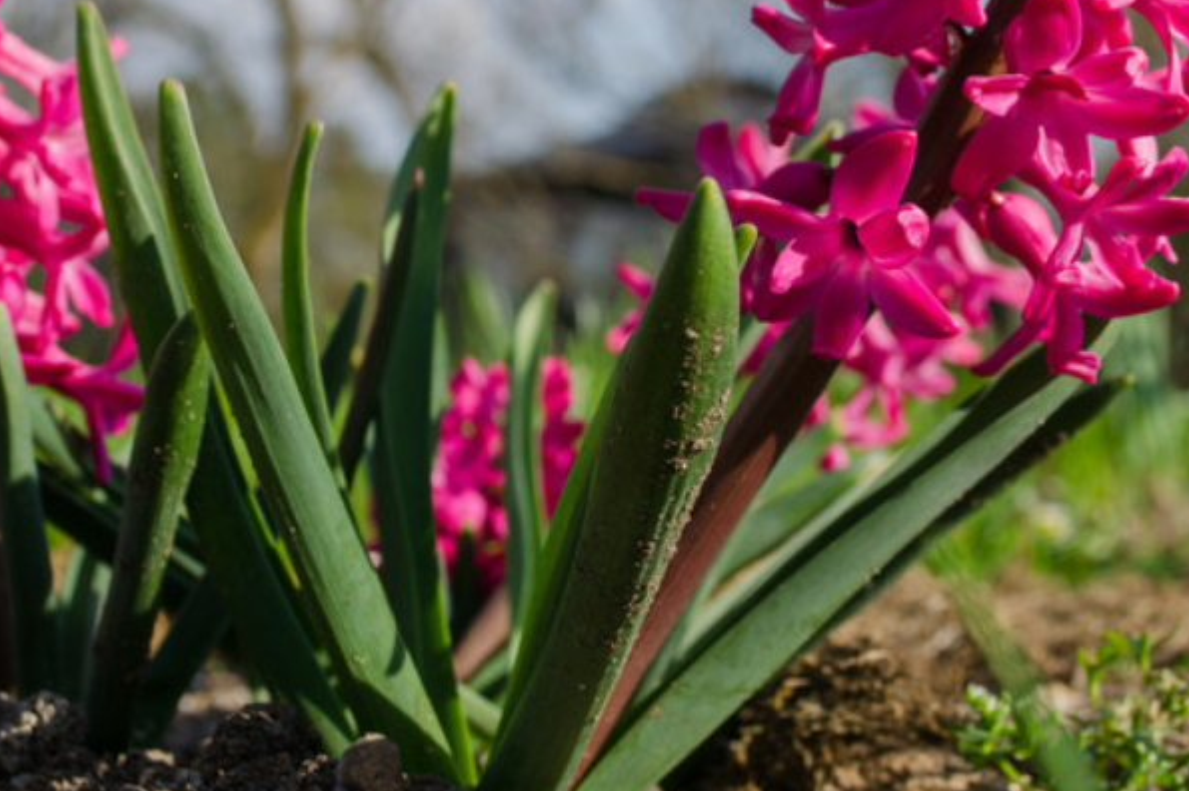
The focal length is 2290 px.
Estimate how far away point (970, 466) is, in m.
0.389
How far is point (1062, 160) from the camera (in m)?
0.343
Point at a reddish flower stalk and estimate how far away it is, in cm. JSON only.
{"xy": [1048, 38], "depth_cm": 33.4}
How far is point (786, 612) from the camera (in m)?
0.386
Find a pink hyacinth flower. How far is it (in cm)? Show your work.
Location: (1058, 102)
Opposite edges: (952, 176), (1138, 48)
Apparent span = sqrt((1138 - 952)^2 + (176 - 48)^2) = 226 px
Real span: about 3.3 cm
Distance = focal length * real span / apparent span = 2290 * 3.3 / 226 = 33.4 cm
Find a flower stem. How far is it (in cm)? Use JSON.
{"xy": [798, 356], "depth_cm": 36.1}
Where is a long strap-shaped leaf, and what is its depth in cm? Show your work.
Location: (218, 458)
Opposite edges: (84, 6), (328, 746)
Apparent span = sqrt((328 - 84)^2 + (746 - 6)^2) = 779 px
Real span: about 13.3 cm
Distance = focal length * real span / apparent span = 2290 * 13.3 / 779 = 39.1 cm
